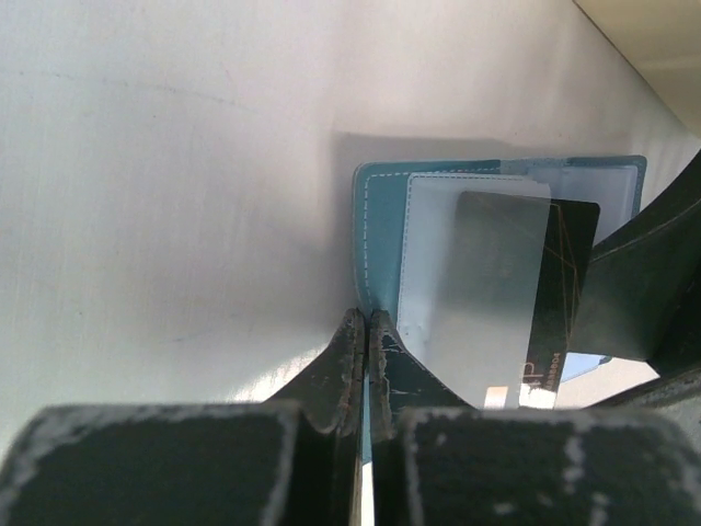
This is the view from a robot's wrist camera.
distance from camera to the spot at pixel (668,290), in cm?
17.3 cm
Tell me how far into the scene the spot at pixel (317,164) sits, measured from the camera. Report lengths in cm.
13.5 cm
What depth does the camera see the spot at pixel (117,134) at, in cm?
10.8 cm
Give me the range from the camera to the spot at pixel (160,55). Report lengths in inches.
4.3 in
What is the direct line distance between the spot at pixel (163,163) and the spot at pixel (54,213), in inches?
1.0 in
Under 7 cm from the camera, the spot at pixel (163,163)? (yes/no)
No
